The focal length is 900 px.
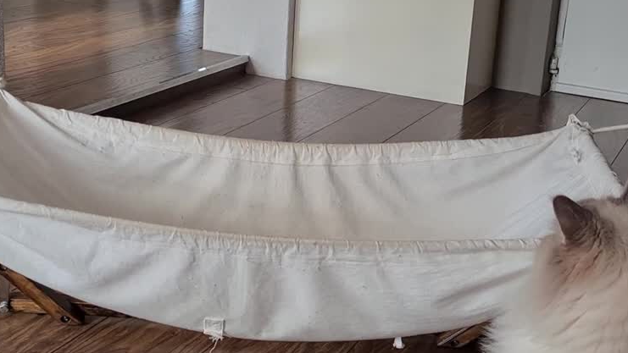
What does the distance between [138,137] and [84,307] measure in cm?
35

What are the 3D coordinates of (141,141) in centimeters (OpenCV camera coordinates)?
(-35, -7, 180)

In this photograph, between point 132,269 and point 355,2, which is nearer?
point 132,269

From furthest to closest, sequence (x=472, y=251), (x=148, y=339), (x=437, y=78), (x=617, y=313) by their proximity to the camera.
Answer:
(x=437, y=78) → (x=148, y=339) → (x=472, y=251) → (x=617, y=313)

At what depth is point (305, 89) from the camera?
356cm

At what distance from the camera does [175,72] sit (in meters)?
3.39

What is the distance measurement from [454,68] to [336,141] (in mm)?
718

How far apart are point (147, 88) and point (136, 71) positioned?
0.70 feet

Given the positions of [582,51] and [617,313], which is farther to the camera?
[582,51]

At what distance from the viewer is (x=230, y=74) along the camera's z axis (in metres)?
3.63

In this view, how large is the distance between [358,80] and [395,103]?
9.4 inches

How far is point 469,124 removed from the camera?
324 centimetres

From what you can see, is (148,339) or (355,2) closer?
(148,339)

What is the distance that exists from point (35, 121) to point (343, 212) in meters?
0.63

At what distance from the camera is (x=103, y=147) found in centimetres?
180

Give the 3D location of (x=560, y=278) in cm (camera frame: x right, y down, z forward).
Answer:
(31, 13, 114)

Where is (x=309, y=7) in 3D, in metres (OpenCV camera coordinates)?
(-0.02, -0.68, 3.59)

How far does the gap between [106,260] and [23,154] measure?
1.63 feet

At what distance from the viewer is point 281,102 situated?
334 centimetres

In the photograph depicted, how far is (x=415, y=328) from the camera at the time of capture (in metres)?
1.44

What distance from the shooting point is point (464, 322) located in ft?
4.76

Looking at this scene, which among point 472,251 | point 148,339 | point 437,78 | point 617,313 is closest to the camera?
point 617,313

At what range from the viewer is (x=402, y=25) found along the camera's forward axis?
345 cm
